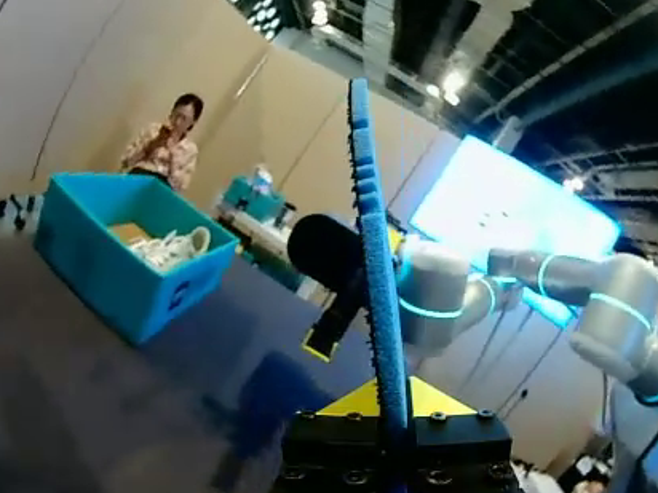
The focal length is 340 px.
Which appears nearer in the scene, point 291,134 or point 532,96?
point 291,134

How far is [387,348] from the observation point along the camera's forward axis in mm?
84

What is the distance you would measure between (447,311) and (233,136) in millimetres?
2575

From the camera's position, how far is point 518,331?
2082 millimetres

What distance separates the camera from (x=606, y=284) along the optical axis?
380 mm

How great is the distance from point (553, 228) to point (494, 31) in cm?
364.7

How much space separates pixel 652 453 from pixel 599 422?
8.362 ft

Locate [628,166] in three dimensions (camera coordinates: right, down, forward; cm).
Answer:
(475.2, -136.8, 375.9)

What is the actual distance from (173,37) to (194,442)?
2362 millimetres

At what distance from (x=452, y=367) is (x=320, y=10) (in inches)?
256.42

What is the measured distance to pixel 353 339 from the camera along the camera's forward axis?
105.7 centimetres

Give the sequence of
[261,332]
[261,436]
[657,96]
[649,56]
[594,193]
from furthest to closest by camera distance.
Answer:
[594,193] → [657,96] → [649,56] → [261,332] → [261,436]

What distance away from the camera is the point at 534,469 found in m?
1.980

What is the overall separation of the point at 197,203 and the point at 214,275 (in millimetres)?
2197

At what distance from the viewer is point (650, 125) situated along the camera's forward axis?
9.185 ft

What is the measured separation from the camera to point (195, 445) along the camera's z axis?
1.199 feet

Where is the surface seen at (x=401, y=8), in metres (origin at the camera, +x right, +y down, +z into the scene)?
(0.984, -3.942, 4.487)

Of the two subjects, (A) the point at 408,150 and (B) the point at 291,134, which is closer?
(A) the point at 408,150

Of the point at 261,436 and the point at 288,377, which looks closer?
the point at 261,436

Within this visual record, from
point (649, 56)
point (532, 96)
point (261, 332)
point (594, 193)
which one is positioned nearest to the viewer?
point (261, 332)

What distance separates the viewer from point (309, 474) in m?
0.069

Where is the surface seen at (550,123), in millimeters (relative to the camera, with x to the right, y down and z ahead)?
(3544, -2095, 4430)

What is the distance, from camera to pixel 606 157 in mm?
4040
